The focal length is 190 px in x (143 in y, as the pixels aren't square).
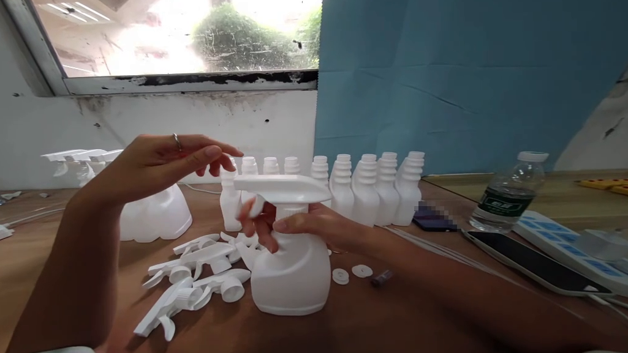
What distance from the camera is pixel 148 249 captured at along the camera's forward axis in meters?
0.354

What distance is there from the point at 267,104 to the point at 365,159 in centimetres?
40.5

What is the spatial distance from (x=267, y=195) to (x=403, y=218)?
410 millimetres

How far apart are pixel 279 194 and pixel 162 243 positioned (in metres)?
0.406

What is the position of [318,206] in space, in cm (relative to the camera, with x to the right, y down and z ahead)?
(0.3, 4.1, 20.3)

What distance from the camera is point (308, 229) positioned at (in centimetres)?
16.9

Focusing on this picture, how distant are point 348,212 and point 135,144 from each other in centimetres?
39.6

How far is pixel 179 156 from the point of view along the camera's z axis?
154 millimetres

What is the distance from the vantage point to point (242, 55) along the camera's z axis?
56.0 centimetres

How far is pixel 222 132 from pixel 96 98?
415 millimetres

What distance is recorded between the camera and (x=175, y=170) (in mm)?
153

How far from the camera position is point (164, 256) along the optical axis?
0.342 metres

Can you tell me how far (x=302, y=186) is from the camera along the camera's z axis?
17.3 centimetres

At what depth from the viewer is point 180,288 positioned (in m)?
0.258

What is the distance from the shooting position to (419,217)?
54.8cm

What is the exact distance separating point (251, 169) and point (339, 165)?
0.605 feet

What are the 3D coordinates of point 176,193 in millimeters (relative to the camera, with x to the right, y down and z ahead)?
(-309, 52, 388)

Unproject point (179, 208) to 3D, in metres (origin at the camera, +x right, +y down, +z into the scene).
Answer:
(-0.311, 0.100, 0.401)
